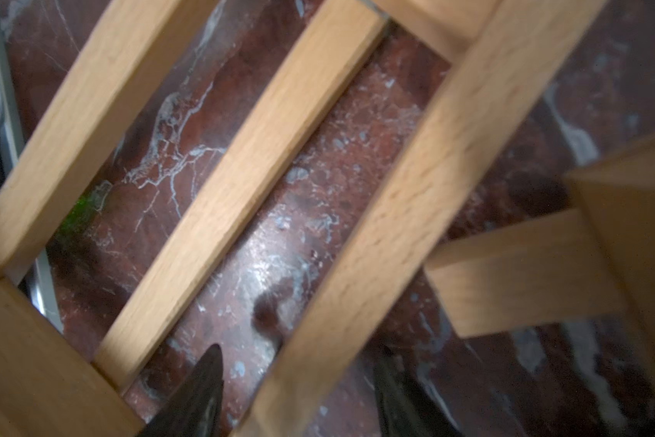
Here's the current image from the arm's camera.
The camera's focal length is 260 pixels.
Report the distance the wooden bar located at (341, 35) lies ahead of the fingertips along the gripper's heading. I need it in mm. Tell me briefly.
About 33 mm, forward only.
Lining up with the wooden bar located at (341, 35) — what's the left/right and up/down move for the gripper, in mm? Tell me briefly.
Move 13 mm right and 96 mm up.
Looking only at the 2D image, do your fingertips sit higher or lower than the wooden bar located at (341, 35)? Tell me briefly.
In the 2D image, the fingertips appear lower than the wooden bar located at (341, 35).
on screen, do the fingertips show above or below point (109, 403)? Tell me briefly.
In the picture, the fingertips are above point (109, 403).
